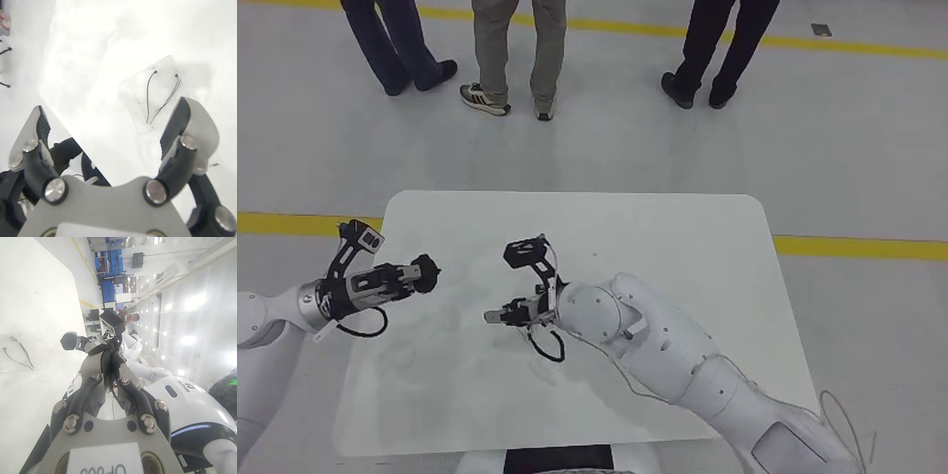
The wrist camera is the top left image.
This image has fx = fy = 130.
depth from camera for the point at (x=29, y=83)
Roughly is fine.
Somewhere near 167 cm.

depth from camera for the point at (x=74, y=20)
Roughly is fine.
Somewhere near 28 cm.

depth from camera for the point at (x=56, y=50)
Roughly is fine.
Somewhere near 33 cm.

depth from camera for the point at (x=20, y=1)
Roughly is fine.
Somewhere near 137 cm.

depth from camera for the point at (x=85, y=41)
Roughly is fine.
Somewhere near 27 cm.

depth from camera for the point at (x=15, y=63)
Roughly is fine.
Somewhere near 175 cm.

